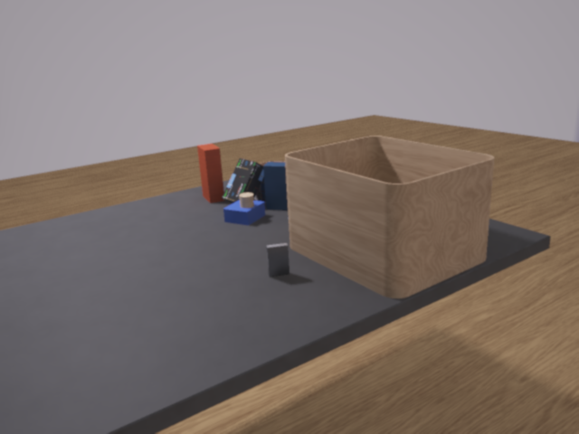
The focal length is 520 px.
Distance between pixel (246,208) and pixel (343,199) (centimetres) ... 38
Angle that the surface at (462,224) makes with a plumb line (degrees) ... 0
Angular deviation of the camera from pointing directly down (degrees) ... 70
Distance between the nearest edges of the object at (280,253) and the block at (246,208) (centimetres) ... 27
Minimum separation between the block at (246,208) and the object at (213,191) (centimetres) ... 11
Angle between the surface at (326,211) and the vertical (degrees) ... 0
